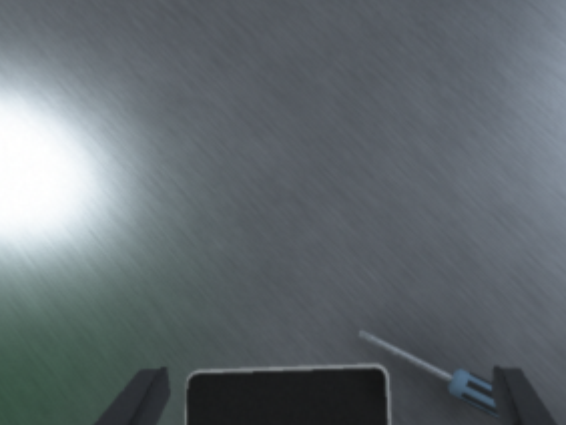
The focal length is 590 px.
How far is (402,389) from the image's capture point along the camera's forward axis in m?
0.44

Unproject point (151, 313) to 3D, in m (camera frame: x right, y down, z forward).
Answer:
(-0.102, 0.081, 0.497)

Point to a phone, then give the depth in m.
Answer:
(288,419), 0.449 m

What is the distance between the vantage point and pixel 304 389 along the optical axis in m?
0.45

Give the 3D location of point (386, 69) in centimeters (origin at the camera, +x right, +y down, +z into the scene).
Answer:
(8.7, -12.0, 48.4)

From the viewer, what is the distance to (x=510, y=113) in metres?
0.45

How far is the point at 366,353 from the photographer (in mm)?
451

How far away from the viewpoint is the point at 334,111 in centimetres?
48.9

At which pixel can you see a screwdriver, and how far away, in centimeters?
[458, 381], 41.3 centimeters

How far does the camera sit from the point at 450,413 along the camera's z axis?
0.43 meters

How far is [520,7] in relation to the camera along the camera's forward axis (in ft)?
1.53

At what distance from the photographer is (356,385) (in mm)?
441
